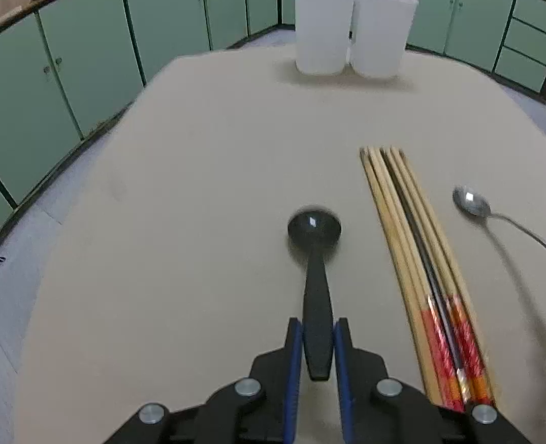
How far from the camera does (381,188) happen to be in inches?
9.19

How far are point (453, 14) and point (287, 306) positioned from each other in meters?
2.251

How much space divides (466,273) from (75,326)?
0.275 m

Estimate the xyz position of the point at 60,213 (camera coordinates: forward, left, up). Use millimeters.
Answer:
(1024, 841, 56)

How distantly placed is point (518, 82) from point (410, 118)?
6.965 ft

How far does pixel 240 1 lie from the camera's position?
1.706 meters

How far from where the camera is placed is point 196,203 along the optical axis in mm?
240

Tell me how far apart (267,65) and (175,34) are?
1.404 m

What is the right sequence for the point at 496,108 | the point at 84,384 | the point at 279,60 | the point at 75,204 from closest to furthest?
the point at 84,384 < the point at 75,204 < the point at 496,108 < the point at 279,60

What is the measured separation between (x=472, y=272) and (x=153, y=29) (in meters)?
1.698

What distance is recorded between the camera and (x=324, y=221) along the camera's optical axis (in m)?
0.191

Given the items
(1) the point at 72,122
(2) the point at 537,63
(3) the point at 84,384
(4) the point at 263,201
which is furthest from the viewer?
(2) the point at 537,63

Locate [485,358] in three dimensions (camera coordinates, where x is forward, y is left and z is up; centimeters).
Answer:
(13.9, -12.3, -7.8)

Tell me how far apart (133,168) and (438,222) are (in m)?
0.273

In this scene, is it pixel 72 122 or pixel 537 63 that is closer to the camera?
pixel 72 122

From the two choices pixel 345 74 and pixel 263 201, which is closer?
pixel 263 201

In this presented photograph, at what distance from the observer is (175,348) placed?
167mm

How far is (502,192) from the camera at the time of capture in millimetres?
228

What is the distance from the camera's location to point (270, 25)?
2144 millimetres

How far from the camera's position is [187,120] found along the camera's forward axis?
326 mm

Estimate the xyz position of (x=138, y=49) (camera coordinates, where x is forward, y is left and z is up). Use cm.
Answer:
(128.9, 69.4, 86.9)

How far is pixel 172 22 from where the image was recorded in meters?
1.365
